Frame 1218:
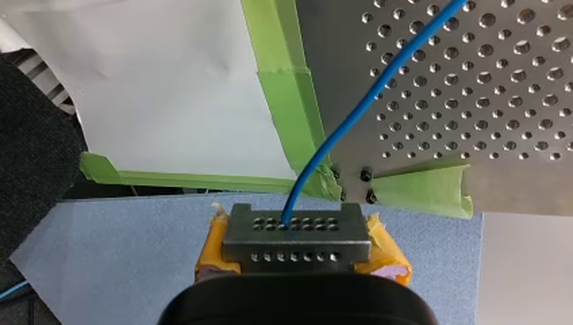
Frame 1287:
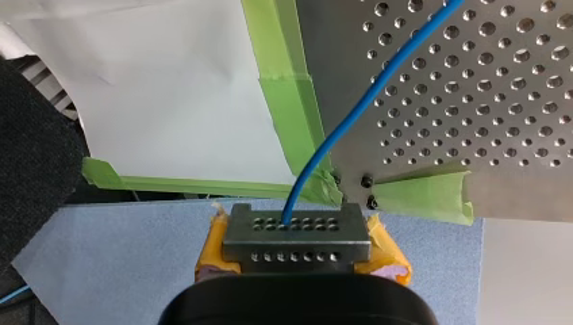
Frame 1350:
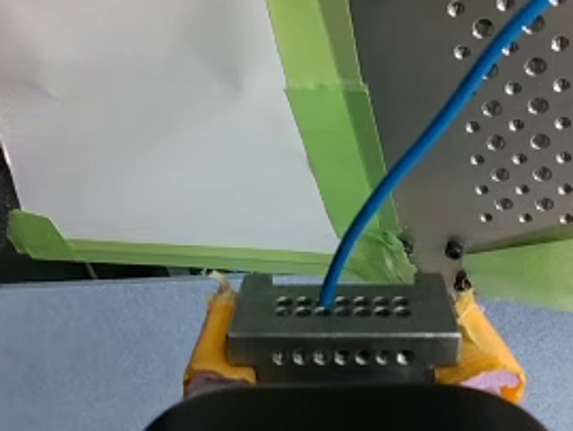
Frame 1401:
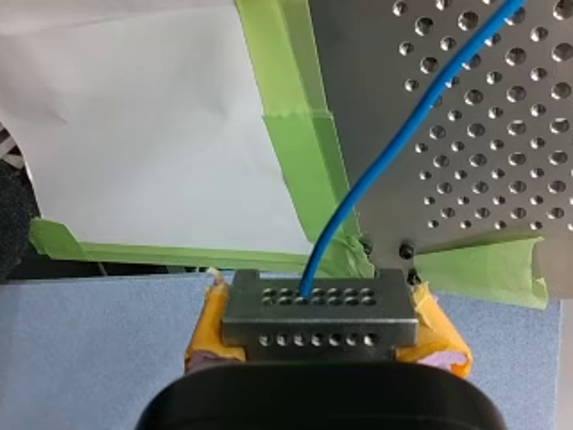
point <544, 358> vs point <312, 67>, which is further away point <544, 358>
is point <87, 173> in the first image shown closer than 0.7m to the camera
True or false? true
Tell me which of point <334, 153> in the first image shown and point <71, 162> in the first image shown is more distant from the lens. point <71, 162> in the first image shown
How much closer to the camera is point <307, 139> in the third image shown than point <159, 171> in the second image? 0.126m
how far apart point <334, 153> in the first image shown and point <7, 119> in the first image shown ~0.338m
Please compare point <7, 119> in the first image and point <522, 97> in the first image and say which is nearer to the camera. point <522, 97> in the first image
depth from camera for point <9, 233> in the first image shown ~0.416m
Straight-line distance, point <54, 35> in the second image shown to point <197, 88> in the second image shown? ~0.156m
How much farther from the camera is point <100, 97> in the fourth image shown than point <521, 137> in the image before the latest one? 0.077m
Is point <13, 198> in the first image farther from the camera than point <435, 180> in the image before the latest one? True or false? true
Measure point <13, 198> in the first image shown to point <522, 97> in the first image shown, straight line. ~0.469m
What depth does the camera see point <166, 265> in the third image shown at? ~0.501m
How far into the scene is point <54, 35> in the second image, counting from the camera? ~0.388m
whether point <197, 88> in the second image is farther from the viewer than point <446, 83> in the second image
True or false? true
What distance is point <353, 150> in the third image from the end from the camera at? ~0.352m
